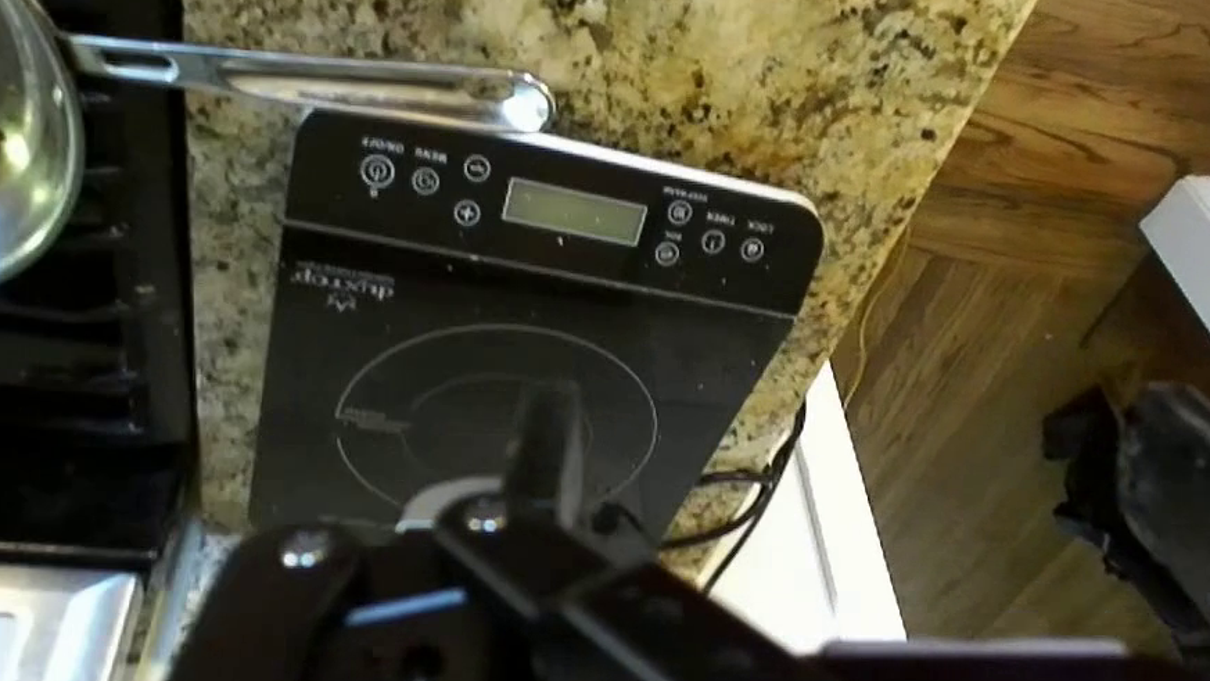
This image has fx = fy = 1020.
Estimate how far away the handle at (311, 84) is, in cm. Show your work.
Real span ~ 21.0 cm
Opposite edges: (77, 65), (555, 104)
Apparent span = sqrt((555 - 77)**2 + (104 - 65)**2) = 480 px
Distance = focal length * real span / apparent span = 1020 * 21.0 / 480 = 44.6 cm
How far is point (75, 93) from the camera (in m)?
0.45
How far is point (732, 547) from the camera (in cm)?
90.7
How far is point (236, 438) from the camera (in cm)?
72.8
